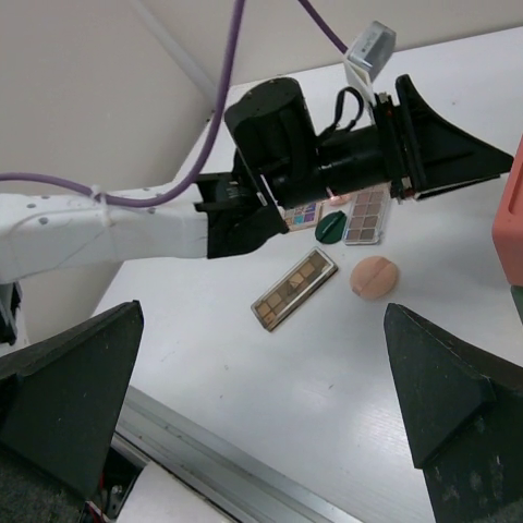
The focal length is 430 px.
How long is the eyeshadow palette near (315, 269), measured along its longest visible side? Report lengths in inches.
5 in
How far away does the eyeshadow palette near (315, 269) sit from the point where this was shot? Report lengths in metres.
0.59 m
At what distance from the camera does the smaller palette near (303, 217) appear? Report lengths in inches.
26 in
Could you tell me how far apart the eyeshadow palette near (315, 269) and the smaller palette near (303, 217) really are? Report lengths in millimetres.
104 mm
